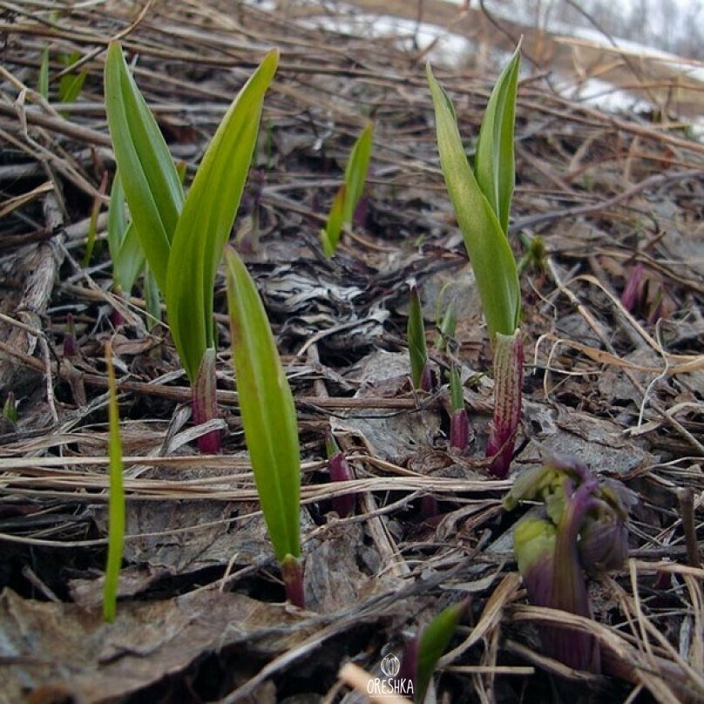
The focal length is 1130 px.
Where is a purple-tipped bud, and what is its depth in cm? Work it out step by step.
Pixel: (570, 545)
Opposite edges: (568, 664), (570, 458)
Size in pixels = √((570 − 568)² + (664 − 458)²) = 206 px
Physical size ≈ 4.8 cm
Depth = focal length × physical size / size in pixels = 1130 × 4.8 / 206 = 26.3 cm
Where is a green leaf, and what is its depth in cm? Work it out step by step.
Pixel: (211, 219)
Opposite edges: (190, 378), (271, 51)
Size in pixels = √((271 − 190)² + (378 − 51)²) = 337 px
Physical size ≈ 8.8 cm
Depth = focal length × physical size / size in pixels = 1130 × 8.8 / 337 = 29.5 cm
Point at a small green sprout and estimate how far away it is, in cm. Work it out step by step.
Pixel: (490, 242)
Opposite edges: (507, 472), (514, 54)
Size in pixels = √((514 − 507)² + (472 − 54)²) = 418 px
Physical size ≈ 11.3 cm
Depth = focal length × physical size / size in pixels = 1130 × 11.3 / 418 = 30.5 cm
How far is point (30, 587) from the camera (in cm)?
28.1
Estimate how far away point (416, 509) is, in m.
0.32
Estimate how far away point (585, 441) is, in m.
0.34
